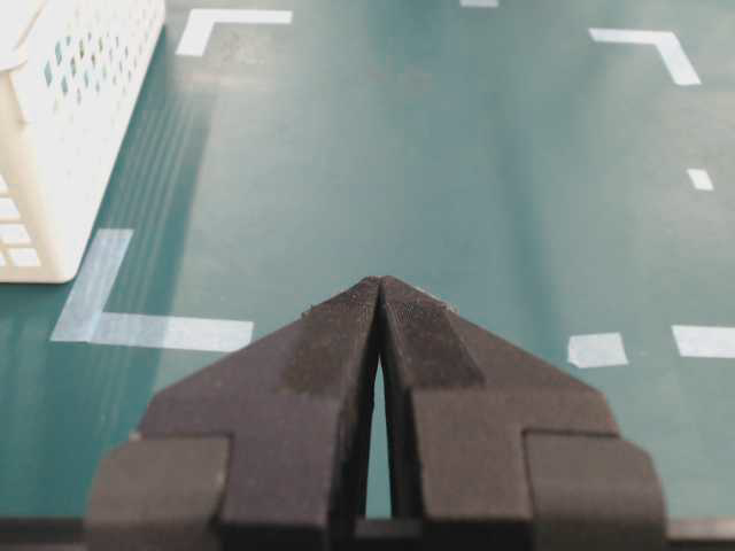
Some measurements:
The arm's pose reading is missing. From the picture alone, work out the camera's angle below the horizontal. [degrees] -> 47°
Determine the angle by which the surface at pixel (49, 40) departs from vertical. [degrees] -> 9°
